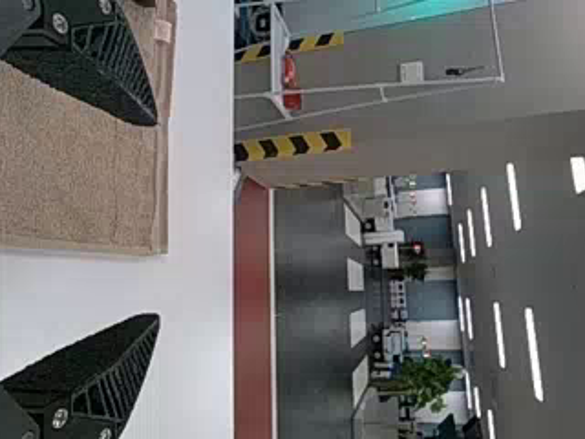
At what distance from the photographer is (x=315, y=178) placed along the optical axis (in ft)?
9.477

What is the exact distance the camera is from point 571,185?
12.586 ft

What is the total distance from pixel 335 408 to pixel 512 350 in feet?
12.581

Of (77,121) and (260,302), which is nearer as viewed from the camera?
(77,121)

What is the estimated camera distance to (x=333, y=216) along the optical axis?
590.9 centimetres

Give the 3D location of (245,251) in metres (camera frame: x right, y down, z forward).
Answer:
(-0.323, 0.224, 2.812)

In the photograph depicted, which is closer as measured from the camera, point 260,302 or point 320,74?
point 320,74

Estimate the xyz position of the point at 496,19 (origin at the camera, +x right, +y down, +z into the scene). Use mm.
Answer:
(1100, -1081, 2066)

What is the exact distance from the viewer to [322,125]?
7.386 feet

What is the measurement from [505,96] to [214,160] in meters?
1.891

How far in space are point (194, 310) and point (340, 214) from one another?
19.817 feet

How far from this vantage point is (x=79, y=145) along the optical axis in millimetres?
366

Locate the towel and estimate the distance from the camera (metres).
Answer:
[75, 165], 0.360 metres

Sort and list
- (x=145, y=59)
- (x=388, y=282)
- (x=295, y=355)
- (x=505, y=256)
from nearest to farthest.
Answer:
(x=145, y=59) < (x=295, y=355) < (x=505, y=256) < (x=388, y=282)

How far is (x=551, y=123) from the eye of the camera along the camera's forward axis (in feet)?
6.572

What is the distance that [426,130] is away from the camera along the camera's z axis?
2095mm

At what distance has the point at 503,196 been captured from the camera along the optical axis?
6.769 m

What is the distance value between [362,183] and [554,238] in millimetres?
3170
